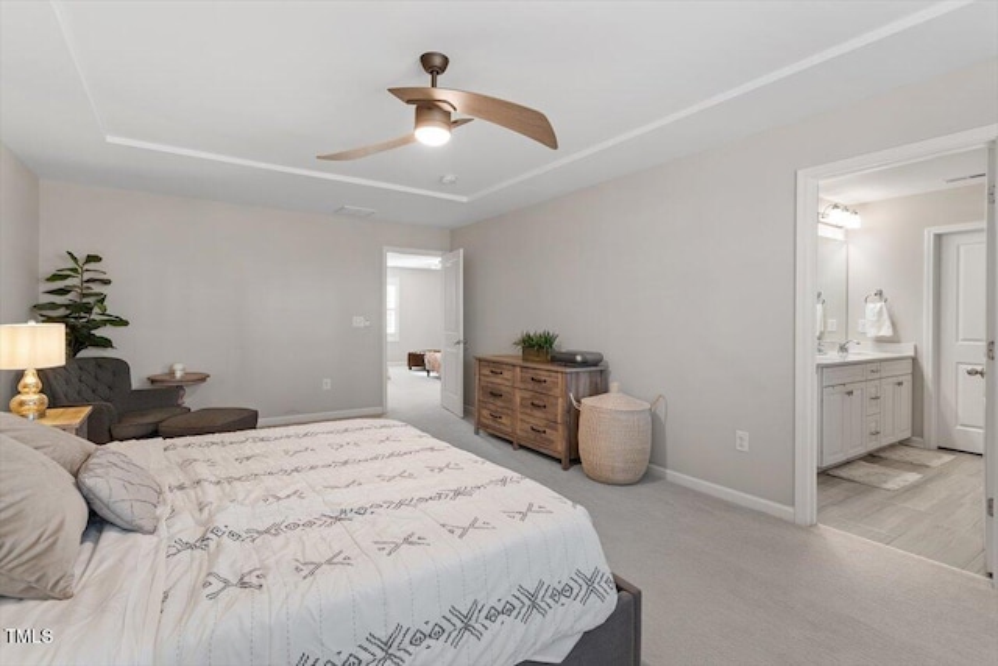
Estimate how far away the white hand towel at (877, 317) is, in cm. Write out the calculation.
Edge pixels: (880, 301), (880, 338)
Real span ≈ 35.6 cm
Apparent span = 338 - 301 = 37 px
Focal length ≈ 480 px
Distance = focal length · real span / apparent span = 480 · 35.6 / 37 = 461.8 cm
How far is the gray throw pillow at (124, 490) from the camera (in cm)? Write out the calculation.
Edge pixels: (81, 464), (159, 521)
Real span ≈ 27.8 cm
Apparent span = √((159 - 81)² + (521 - 464)²) = 97 px
Distance = focal length · real span / apparent span = 480 · 27.8 / 97 = 137.6 cm
